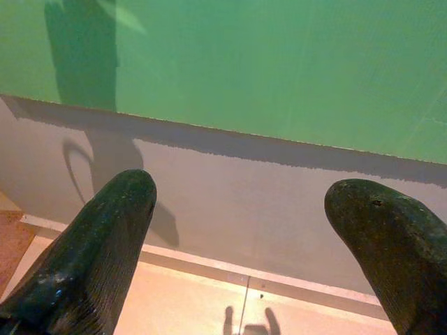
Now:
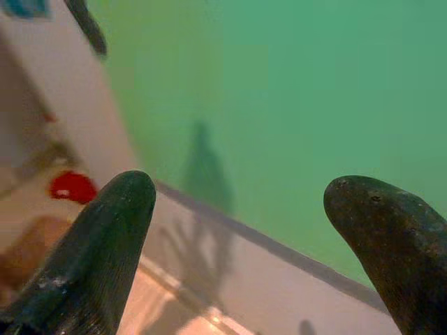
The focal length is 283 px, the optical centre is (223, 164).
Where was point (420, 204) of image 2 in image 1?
on the gripper
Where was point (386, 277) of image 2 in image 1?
on the gripper
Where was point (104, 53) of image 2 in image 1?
out of view
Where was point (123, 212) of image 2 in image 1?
on the gripper
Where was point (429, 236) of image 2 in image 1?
on the gripper
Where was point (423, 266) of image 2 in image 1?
on the gripper
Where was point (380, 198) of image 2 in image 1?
on the gripper
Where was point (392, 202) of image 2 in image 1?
on the gripper
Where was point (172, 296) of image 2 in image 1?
hidden
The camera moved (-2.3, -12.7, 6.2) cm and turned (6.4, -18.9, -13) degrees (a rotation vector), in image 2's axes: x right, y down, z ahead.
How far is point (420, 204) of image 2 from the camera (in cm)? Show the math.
In image 1: it moves with the camera, so can't triangulate
Depth by eye ≈ 7.0 cm
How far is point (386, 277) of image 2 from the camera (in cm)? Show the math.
In image 1: it moves with the camera, so can't triangulate
Depth by eye ≈ 7.3 cm
